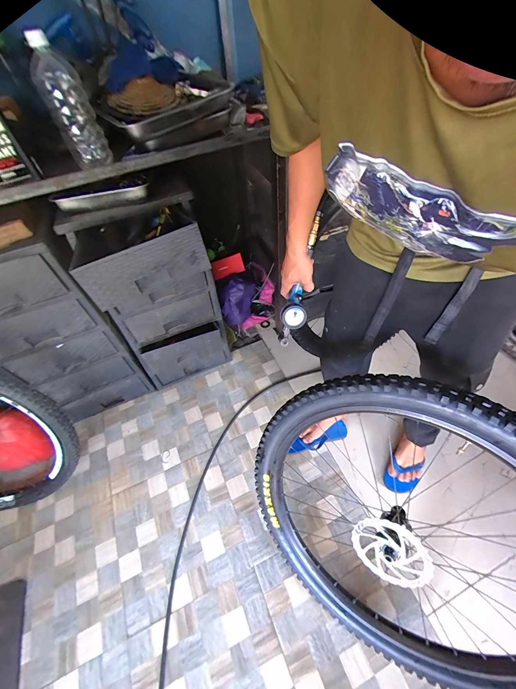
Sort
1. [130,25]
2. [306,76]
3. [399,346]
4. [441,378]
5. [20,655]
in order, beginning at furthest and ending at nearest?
[399,346] → [20,655] → [130,25] → [441,378] → [306,76]

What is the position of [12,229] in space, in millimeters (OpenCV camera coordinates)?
(-606, -284, 684)

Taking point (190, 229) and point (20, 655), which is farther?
point (20, 655)

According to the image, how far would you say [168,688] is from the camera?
2.368 ft

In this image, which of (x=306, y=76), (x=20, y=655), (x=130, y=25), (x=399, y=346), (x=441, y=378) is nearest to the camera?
(x=306, y=76)

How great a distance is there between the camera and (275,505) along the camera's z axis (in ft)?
2.599

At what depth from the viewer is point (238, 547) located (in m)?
0.895

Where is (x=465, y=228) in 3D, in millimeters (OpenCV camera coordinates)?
(202, -112, 269)

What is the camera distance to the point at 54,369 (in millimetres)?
938

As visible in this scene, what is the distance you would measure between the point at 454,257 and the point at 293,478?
2.954 ft

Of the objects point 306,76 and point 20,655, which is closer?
point 306,76

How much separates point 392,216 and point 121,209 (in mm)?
666

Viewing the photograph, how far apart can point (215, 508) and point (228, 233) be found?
1.129 m

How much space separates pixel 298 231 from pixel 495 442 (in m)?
0.518

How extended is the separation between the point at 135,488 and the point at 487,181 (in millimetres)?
1215

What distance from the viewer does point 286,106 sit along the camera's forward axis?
32.0 cm

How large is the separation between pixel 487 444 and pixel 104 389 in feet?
3.986

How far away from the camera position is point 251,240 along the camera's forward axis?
53.52 inches

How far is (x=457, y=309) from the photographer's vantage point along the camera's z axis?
1.717 feet

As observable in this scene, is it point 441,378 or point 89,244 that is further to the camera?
point 89,244

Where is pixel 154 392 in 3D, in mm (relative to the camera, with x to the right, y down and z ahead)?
(-470, 218, 1265)

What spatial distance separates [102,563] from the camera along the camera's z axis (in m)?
0.898

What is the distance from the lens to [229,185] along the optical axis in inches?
45.26
